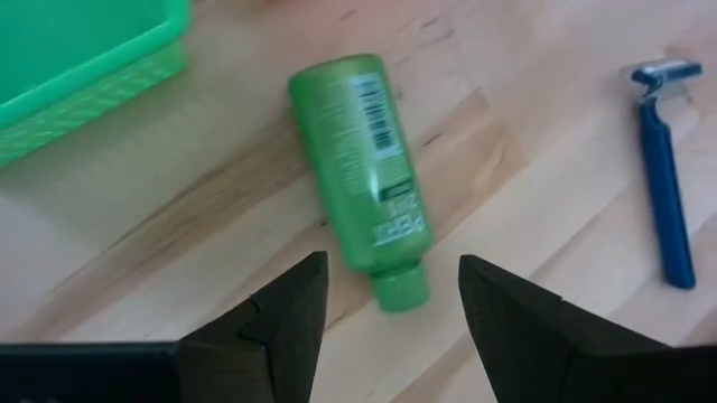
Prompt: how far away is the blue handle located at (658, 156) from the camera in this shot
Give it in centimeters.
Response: 17.4 centimeters

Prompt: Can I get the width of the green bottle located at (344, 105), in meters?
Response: 0.034 meters

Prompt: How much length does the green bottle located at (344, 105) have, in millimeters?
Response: 96 millimeters

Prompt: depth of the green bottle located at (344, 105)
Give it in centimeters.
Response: 12.6 centimeters

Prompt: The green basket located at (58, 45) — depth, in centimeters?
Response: 12.8 centimeters

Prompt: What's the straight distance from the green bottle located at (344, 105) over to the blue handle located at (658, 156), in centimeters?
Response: 15.8 centimeters

